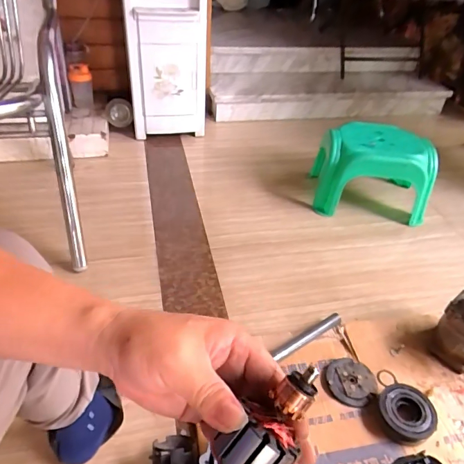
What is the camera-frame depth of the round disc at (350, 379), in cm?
83.1
